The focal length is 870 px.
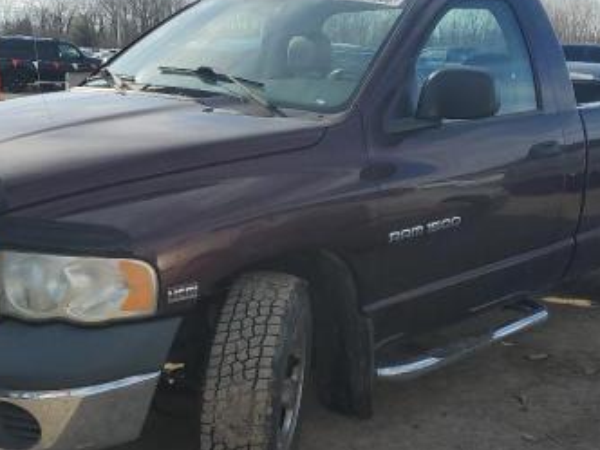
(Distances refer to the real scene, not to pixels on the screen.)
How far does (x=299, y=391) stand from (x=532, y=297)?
1851 mm

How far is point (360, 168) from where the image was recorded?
3297 millimetres

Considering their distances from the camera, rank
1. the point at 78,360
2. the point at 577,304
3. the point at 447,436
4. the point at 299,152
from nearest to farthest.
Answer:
the point at 78,360 < the point at 299,152 < the point at 447,436 < the point at 577,304

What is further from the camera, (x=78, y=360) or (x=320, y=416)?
(x=320, y=416)

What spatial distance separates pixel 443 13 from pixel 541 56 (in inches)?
32.0

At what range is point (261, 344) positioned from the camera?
2.86 metres

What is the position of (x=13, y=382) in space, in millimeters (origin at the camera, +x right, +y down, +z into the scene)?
(-828, 454, 2484)

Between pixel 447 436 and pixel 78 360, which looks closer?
pixel 78 360

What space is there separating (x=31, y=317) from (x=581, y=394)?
9.34 ft

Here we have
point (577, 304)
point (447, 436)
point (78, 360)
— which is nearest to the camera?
point (78, 360)

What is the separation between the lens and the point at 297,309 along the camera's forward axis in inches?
119

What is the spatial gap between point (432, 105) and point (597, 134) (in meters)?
1.53

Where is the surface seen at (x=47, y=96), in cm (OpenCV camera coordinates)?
(-113, -58, 392)

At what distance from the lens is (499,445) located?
371 centimetres

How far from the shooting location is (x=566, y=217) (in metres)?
4.45

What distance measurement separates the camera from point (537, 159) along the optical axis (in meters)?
4.15

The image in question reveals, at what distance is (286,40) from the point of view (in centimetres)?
386

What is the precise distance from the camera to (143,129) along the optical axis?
10.1 feet

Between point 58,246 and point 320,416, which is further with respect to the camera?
point 320,416

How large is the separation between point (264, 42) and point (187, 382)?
1.59 meters

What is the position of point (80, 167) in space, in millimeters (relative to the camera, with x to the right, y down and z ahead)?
(-683, -180, 2702)

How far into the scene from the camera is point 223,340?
2888mm

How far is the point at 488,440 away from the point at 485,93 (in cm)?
148
